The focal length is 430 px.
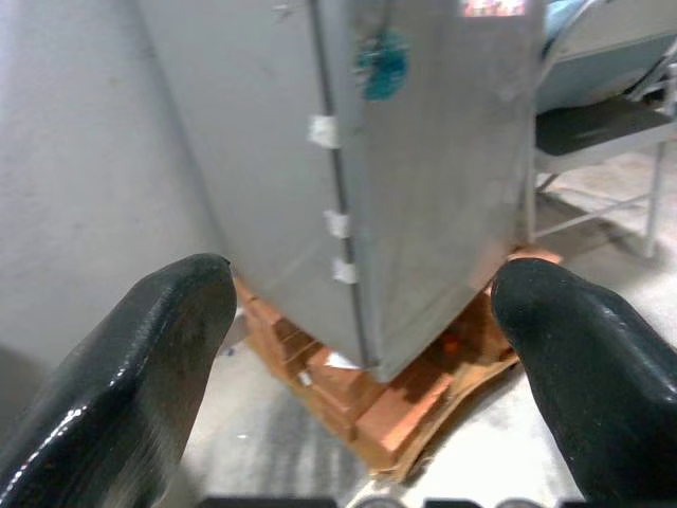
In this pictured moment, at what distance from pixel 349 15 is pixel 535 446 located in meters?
0.80

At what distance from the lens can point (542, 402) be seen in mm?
86

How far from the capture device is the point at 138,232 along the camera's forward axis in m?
0.84

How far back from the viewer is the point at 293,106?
464mm

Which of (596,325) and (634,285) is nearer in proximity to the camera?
(596,325)

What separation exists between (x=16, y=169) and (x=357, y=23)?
1.916ft

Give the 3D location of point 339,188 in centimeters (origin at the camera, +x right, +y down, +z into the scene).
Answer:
(-0.4, -7.3, 48.9)

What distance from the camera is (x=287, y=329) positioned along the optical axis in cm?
88.4

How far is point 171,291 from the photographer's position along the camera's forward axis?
7.4 centimetres

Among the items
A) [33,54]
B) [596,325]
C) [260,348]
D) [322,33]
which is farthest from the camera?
[260,348]

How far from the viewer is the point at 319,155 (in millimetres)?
475

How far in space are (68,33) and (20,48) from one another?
0.222ft

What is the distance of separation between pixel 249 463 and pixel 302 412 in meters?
0.14

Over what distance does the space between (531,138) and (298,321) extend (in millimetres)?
554

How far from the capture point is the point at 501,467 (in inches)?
31.04

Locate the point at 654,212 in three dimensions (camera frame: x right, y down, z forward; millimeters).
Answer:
(805, -107, 1110)

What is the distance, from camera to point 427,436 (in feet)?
2.59

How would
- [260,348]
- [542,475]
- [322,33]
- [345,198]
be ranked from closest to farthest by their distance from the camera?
[322,33] < [345,198] < [542,475] < [260,348]

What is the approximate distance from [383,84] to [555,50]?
1.728 feet

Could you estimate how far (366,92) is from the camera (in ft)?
1.42

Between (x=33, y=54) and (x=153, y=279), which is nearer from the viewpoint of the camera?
(x=153, y=279)

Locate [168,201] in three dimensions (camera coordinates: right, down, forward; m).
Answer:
(-0.343, -0.103, 0.853)

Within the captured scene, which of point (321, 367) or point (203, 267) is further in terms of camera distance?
point (321, 367)
